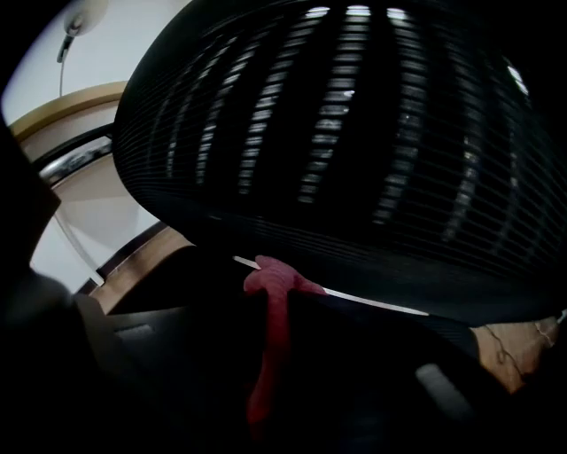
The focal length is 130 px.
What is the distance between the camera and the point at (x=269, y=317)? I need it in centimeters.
Maybe 9.1 centimeters.
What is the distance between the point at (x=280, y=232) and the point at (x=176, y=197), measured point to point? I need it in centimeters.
Roughly 10.4 centimeters.
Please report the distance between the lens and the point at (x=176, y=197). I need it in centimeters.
About 10.7 centimeters.
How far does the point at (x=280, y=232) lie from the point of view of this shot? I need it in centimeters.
Its depth is about 9.2 centimeters.
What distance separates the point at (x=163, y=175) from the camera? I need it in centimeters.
9.6 centimeters.
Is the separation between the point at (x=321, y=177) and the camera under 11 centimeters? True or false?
true
